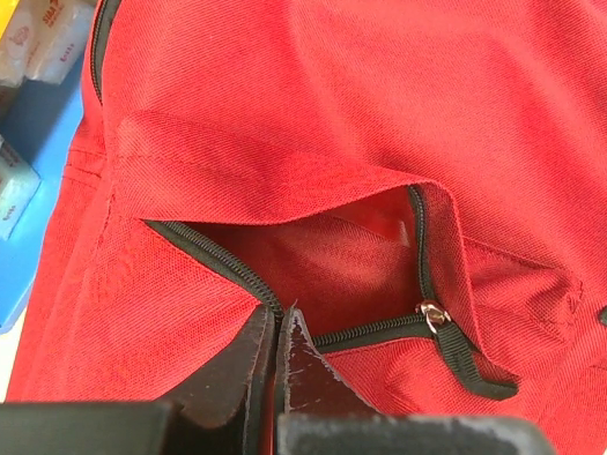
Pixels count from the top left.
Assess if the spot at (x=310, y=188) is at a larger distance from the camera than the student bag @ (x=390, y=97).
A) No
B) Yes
A
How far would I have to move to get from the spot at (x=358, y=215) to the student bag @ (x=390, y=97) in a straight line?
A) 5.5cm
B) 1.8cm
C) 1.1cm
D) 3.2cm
A
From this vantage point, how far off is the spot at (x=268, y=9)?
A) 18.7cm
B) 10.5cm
A
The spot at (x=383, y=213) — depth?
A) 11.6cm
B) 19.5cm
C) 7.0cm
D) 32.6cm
B
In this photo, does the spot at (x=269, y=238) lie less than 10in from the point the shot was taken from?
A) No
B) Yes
B
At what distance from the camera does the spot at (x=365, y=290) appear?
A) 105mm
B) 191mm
B
